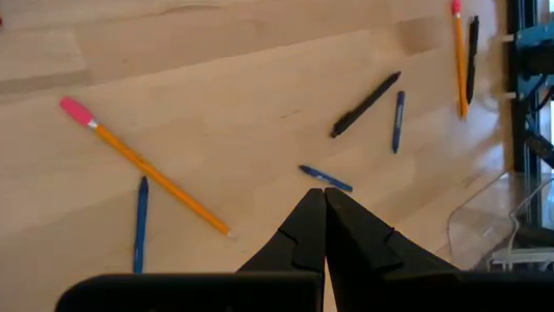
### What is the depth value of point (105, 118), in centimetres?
28.6 centimetres

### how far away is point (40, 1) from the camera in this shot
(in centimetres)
25.2 centimetres

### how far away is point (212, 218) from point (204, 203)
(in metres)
0.016 metres

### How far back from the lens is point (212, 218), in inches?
13.5 inches

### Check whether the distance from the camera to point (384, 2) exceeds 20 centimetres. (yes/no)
yes

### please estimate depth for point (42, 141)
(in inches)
10.4 inches

